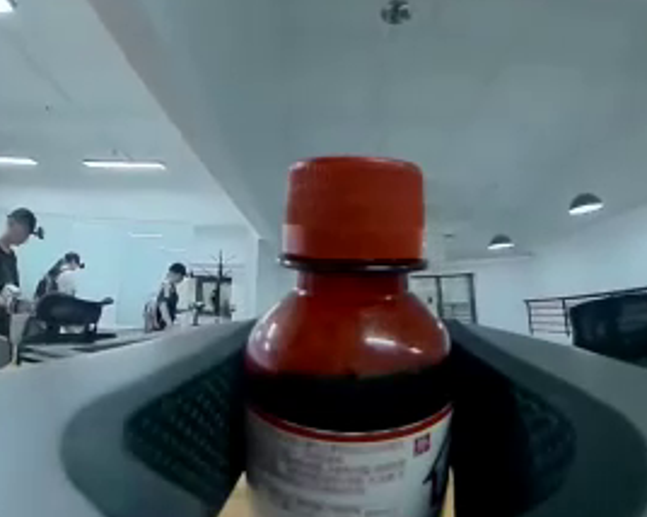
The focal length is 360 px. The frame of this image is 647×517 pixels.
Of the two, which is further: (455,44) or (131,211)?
(131,211)

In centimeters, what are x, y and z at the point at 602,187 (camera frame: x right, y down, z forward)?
(465.5, -92.6, 507.0)

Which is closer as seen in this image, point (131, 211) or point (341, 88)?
point (341, 88)

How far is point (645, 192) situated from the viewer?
14.654ft

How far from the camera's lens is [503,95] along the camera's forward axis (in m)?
3.73

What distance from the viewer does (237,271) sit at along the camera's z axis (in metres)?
5.55

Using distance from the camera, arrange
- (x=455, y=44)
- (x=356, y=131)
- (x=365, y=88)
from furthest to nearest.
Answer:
(x=356, y=131) → (x=365, y=88) → (x=455, y=44)

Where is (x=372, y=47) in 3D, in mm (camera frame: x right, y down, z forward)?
(462, -2001, 3058)

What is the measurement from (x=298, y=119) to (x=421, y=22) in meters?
2.20

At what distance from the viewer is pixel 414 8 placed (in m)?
2.53

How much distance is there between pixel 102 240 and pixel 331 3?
5028 millimetres

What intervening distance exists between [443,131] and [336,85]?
72.13 inches

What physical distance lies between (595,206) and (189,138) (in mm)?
5041

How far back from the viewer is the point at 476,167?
5.80 meters

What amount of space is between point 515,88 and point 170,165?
16.988 ft

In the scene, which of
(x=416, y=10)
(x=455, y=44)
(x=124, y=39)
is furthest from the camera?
(x=455, y=44)

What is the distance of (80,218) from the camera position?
552.7 cm

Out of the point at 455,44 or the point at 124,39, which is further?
the point at 455,44

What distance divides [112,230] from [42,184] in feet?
5.54

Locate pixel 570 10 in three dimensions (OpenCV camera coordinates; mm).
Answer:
(2246, -2083, 2307)

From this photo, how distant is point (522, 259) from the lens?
24.748ft

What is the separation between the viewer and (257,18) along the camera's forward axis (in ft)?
8.78

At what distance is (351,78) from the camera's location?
3587 millimetres
